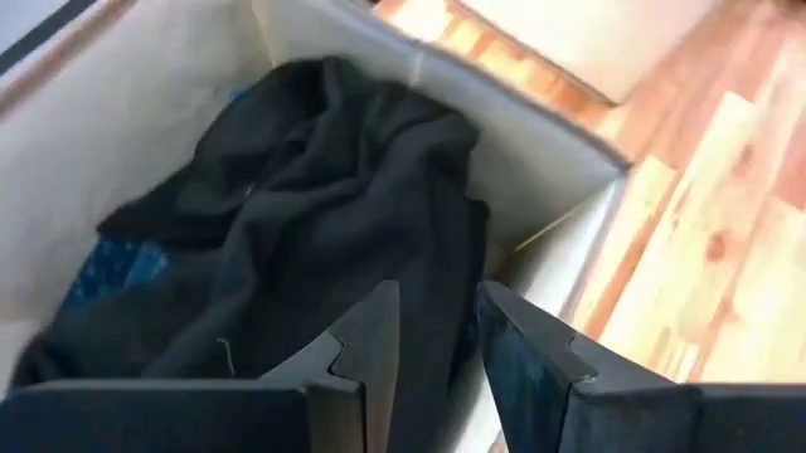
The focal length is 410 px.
> Is the gripper lined up with the black soft garment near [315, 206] to within 0.03 metres?
Options: No | Yes
No
> How far ahead of the fingertips is the black soft garment, measured along the gripper's pointing direction?
Options: 0.12 metres | 0.24 metres
0.12 metres
